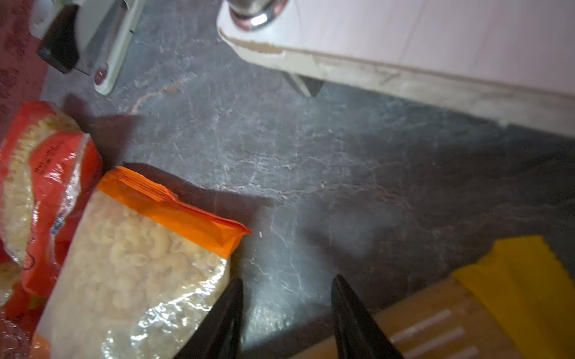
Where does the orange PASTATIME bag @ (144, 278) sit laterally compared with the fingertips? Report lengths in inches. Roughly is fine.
left by 4 inches
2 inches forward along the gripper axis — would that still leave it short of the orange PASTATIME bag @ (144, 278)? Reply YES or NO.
NO
